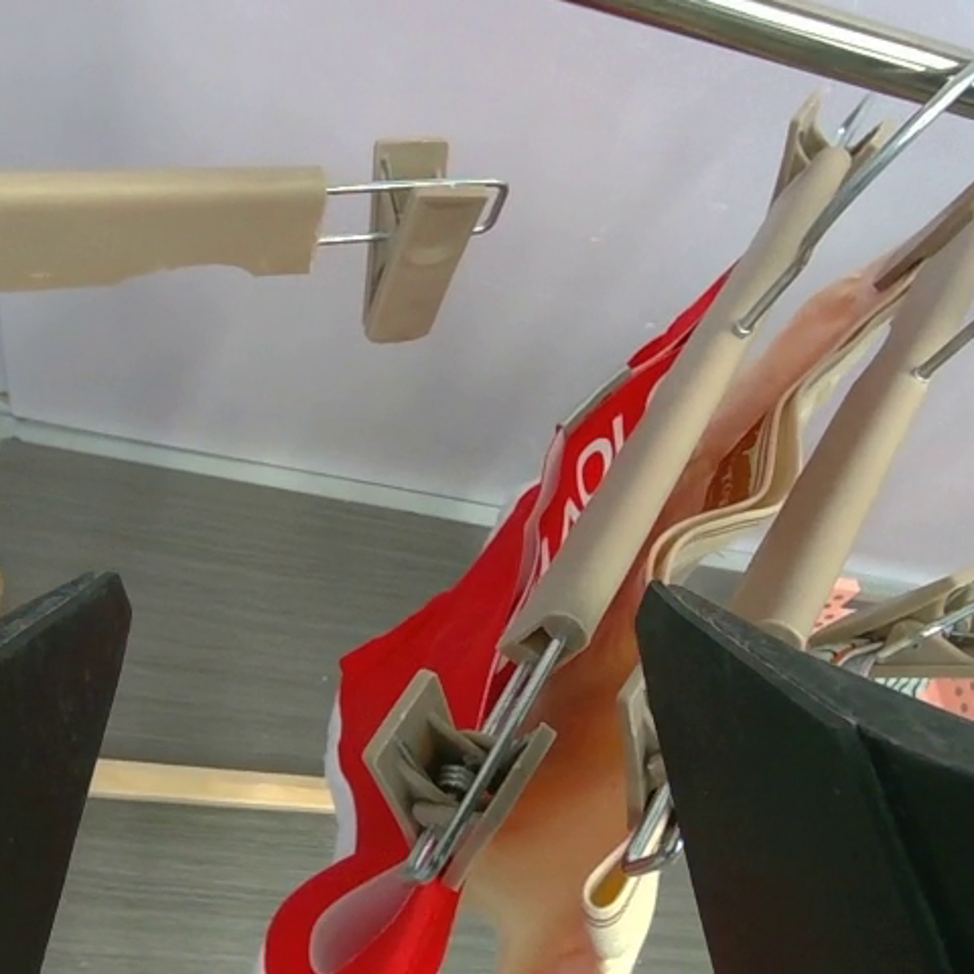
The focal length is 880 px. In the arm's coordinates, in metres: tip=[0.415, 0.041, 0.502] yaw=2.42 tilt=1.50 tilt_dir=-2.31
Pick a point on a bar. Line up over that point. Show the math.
Bar: pixel (837, 45)
Going straight down, the gripper lands at: (180, 971)
Offset right in the image ≈ 0.062 m
Offset up in the image ≈ 0.075 m
Image right, in the arm's axes = (cos(yaw), sin(yaw)) = (cos(2.42), sin(2.42)) = (-0.751, 0.661)
Image up, in the arm's axes = (-sin(yaw), cos(yaw)) = (-0.661, -0.751)
Move = offset right × image right + offset up × image up = 0.062 × (-0.751, 0.661) + 0.075 × (-0.661, -0.751) = (-0.096, -0.015) m
Target = tip + move = (0.415, 0.041) + (-0.096, -0.015) = (0.319, 0.026) m
Distance to move = √((-0.096)² + (-0.015)²) = 0.097 m
Already lined up (within 0.02 m)? 0.097 ≥ 0.02, so no
